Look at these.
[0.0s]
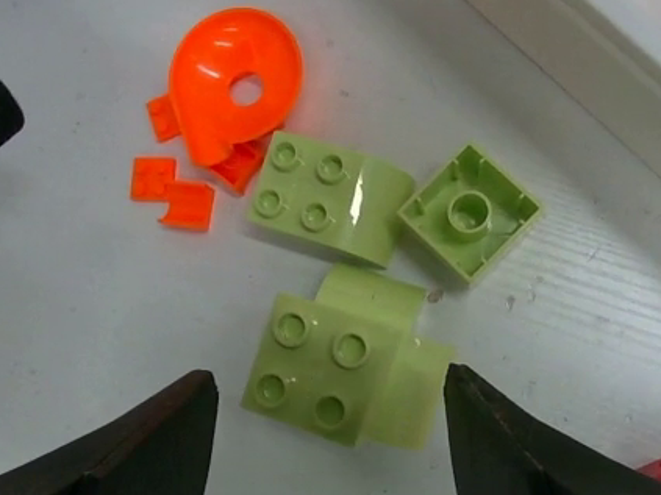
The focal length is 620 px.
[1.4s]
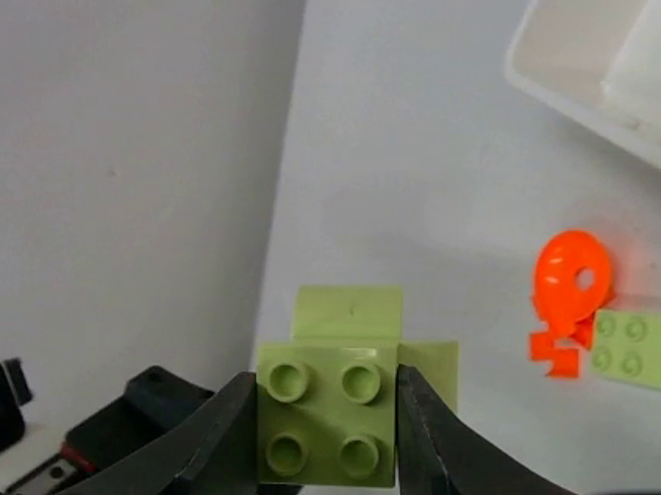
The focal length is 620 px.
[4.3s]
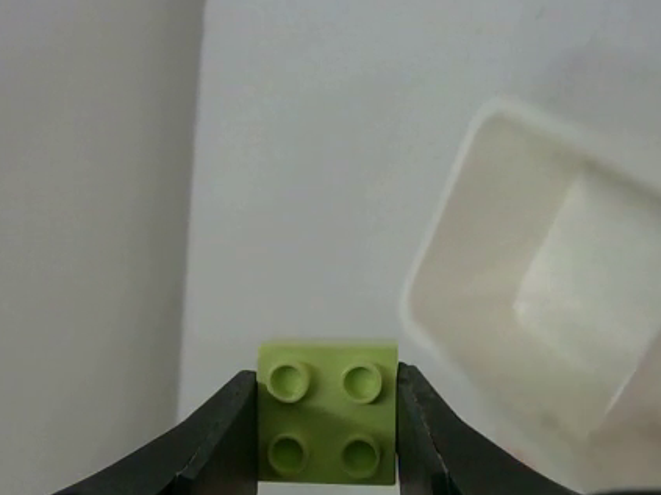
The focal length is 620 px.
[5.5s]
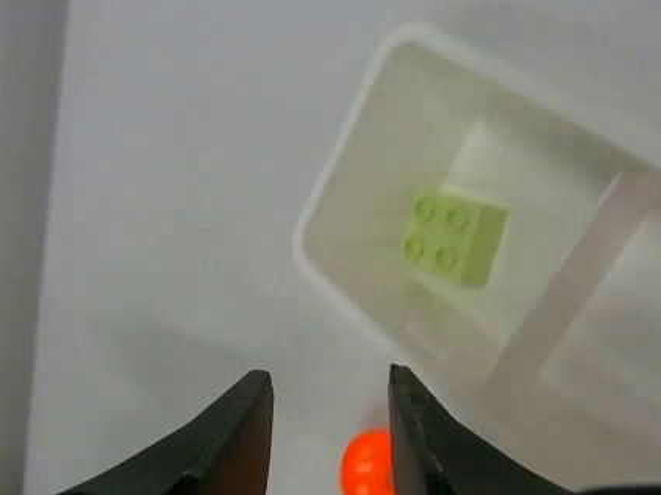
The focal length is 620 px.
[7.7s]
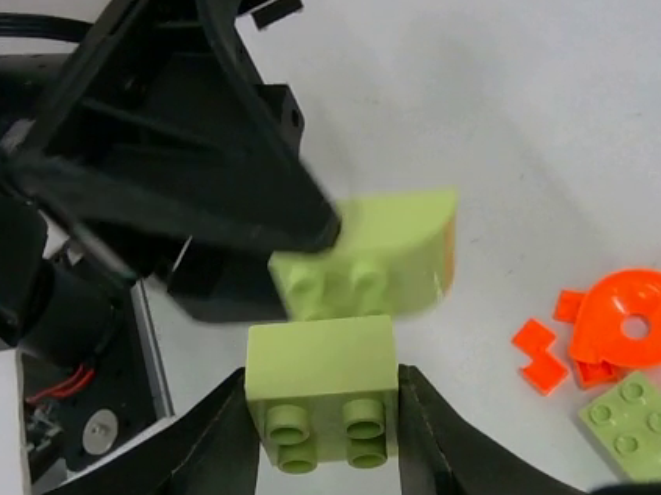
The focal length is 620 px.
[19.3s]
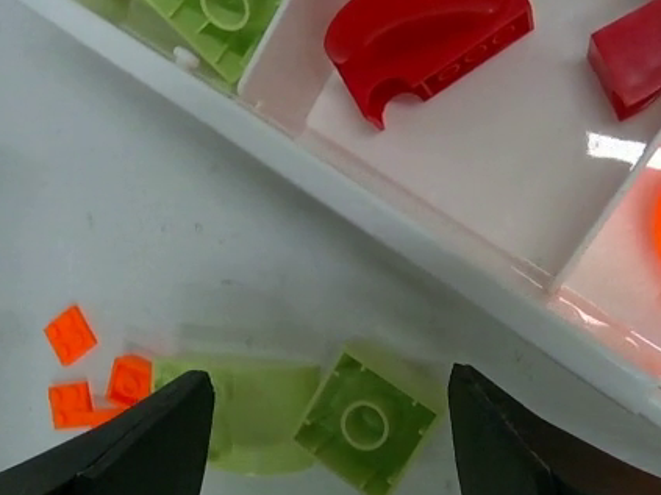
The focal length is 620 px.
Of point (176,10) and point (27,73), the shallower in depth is point (176,10).
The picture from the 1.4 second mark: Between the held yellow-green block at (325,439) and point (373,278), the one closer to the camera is the held yellow-green block at (325,439).
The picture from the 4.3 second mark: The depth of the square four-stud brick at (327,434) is 13.9 cm.
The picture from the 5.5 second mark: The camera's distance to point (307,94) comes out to 34.0 cm.
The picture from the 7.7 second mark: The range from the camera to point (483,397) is 29.8 cm.
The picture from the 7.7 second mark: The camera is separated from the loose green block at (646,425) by 24.1 cm.
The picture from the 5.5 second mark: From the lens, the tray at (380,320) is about 20.9 cm away.
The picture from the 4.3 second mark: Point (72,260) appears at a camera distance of 64.6 cm.
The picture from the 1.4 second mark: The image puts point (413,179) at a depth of 47.3 cm.
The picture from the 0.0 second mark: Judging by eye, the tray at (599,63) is 16.9 cm from the camera.
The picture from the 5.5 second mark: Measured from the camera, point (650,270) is 20.1 cm away.
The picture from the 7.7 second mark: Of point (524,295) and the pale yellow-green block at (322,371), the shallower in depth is the pale yellow-green block at (322,371).
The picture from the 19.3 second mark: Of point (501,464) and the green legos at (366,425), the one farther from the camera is the green legos at (366,425).
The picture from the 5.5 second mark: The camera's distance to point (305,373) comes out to 32.3 cm.
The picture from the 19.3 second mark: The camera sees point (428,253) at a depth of 11.3 cm.
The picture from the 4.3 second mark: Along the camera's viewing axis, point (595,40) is 25.6 cm out.
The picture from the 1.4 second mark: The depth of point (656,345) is 25.9 cm.
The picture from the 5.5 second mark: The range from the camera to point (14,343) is 64.2 cm.
